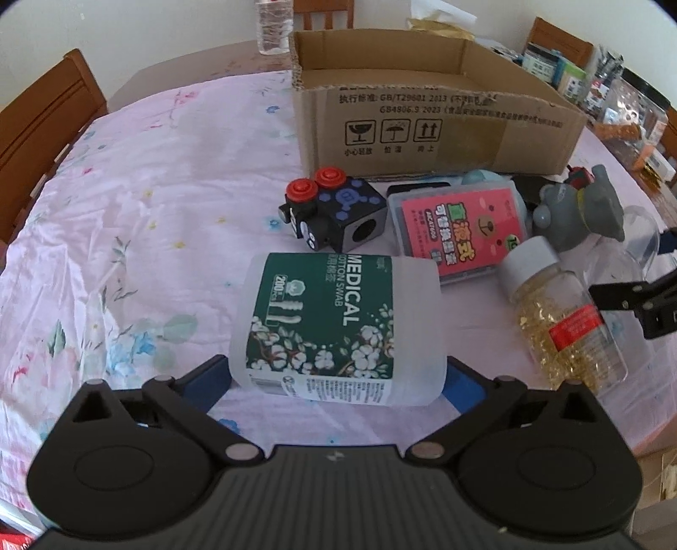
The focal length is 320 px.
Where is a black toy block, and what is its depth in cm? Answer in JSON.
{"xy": [334, 209], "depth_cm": 17.1}
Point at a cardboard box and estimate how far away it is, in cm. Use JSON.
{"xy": [384, 102], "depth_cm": 16.9}
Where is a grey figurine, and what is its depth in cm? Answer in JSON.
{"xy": [567, 214], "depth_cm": 15.5}
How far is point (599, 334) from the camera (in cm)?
10.9
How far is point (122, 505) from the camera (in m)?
0.035
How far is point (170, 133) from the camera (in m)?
0.273
